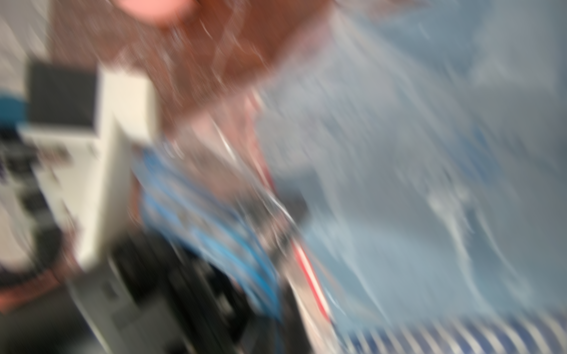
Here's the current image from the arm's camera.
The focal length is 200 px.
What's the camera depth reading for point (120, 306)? 74 mm.
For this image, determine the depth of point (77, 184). 109 mm.
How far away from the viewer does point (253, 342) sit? 62 mm.
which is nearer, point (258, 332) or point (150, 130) Point (258, 332).
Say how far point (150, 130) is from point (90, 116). 25 mm.
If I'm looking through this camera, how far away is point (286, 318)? 71 mm.
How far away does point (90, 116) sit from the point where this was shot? 94 mm.
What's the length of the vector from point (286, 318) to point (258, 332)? 11 mm.
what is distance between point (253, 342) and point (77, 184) 121 mm.
